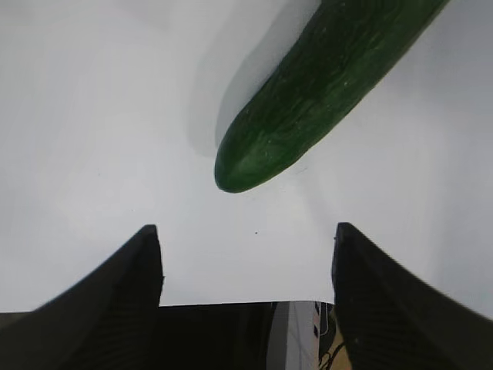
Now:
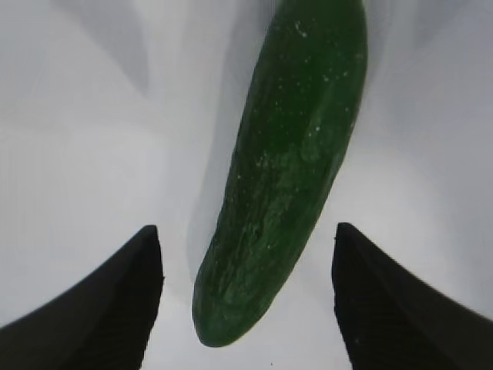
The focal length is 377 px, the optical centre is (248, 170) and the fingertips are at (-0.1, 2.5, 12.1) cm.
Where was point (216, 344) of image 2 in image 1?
[232, 189]
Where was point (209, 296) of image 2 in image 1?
[259, 127]
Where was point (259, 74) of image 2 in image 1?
out of view
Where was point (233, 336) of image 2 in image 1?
[256, 180]
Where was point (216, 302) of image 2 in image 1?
[263, 135]
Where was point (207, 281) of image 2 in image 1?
[258, 115]
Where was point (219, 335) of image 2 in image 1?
[244, 176]
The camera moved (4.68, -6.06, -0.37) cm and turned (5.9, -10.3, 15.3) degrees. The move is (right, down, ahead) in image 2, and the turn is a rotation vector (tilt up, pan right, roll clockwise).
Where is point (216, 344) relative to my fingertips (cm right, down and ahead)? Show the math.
Match in image 1: (232, 189)
Lens distortion: small
Without the rotation = (232, 189) rotated by (-5.9, 10.3, -15.3) degrees = (311, 223)
Parallax in y = 223 - 344 = -121 px
Pixels from centre = 223 - 170 = 53 px
Depth = (focal length · move down - pixels from centre · move ahead) / parallax = (377 · (-6.06) - 53 · (-0.37)) / (-121) = (-2284.62 - (-19.61)) / (-121) = -2265.01 / (-121) = 18.7 cm
Right of the camera = (x - centre x) · depth / focal length = (216 - 248) · 18.7 / 377 = -1.6 cm
Down from the camera = (y - centre y) · depth / focal length = (344 - 170) · 18.7 / 377 = 8.6 cm
Offset = (right, down, depth) - fingertips = (-1.6, 8.6, 18.7) - (-0.1, 2.5, 12.1) = (-1.5, 6.1, 6.6) cm
Between the fingers? no
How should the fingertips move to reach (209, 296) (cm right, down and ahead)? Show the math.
Match in image 1: (259, 127)
Lens distortion: small
Without the rotation = (259, 127) rotated by (-5.9, 10.3, -15.3) degrees = (320, 155)
Parallax in y = 155 - 296 = -141 px
Pixels from centre = 155 - 170 = -15 px
Depth = (focal length · move down - pixels from centre · move ahead) / parallax = (377 · (-6.06) - (-15) · (-0.37)) / (-141) = (-2284.62 - 5.55) / (-141) = -2290.17 / (-141) = 16.2 cm
Right of the camera = (x - centre x) · depth / focal length = (209 - 248) · 16.2 / 377 = -1.7 cm
Down from the camera = (y - centre y) · depth / focal length = (296 - 170) · 16.2 / 377 = 5.4 cm
Offset = (right, down, depth) - fingertips = (-1.7, 5.4, 16.2) - (-0.1, 2.5, 12.1) = (-1.6, 2.9, 4.1) cm
Between the fingers? no
